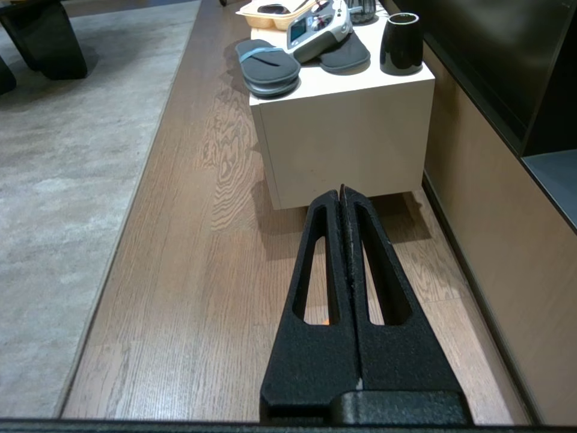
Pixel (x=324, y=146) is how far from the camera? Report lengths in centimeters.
About 84 centimeters
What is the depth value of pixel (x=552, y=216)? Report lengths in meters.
About 0.53 meters
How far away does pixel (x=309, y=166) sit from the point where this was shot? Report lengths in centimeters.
About 88 centimeters
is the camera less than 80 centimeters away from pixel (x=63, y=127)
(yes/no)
No
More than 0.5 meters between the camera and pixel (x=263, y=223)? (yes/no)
Yes
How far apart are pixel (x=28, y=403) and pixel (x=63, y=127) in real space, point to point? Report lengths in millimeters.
About 1176 millimeters
